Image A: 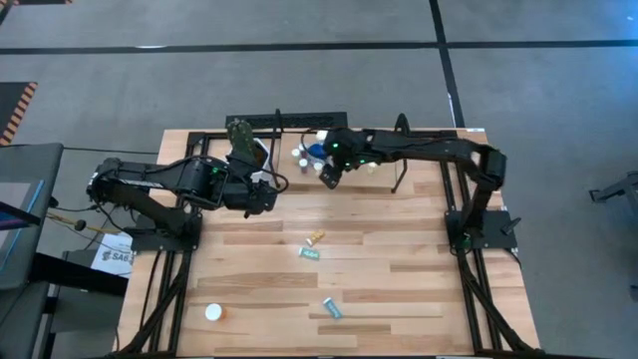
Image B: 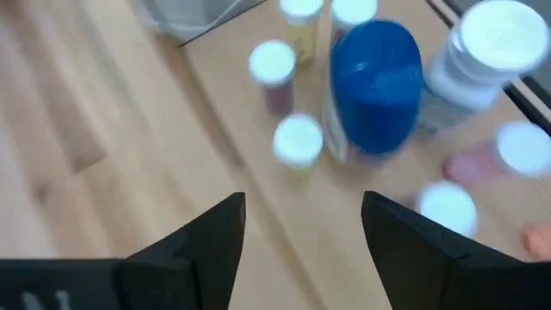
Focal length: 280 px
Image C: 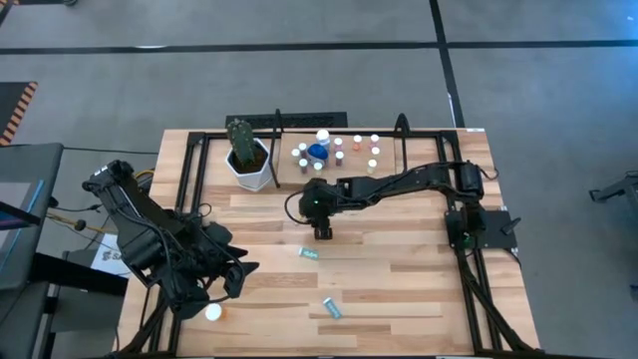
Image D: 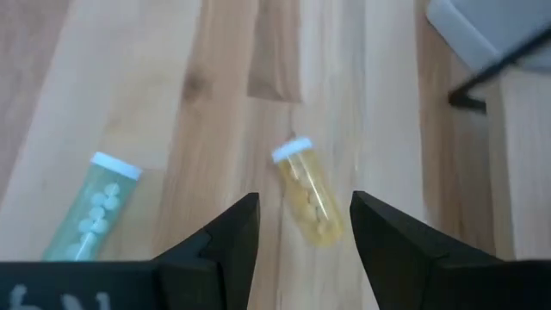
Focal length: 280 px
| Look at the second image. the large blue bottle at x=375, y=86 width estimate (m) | 0.04 |
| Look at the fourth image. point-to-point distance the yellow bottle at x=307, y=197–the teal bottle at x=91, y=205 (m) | 0.13 |
